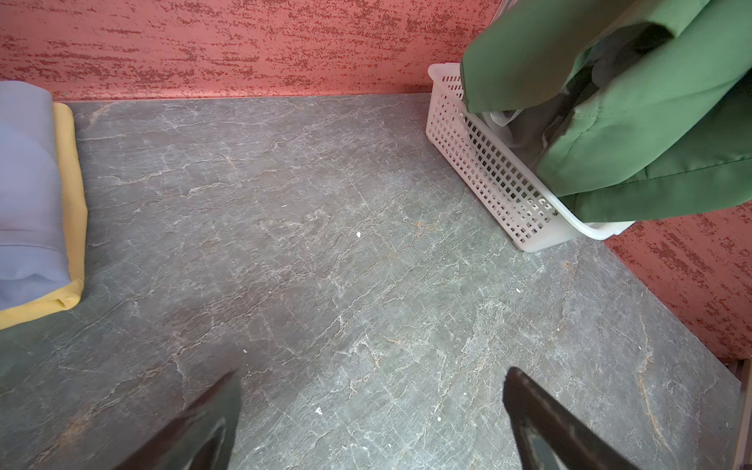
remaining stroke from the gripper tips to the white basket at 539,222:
10.3 inches.
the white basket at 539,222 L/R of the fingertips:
Right.
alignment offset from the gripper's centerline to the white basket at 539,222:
Right 9.0 inches; down 2.4 inches.
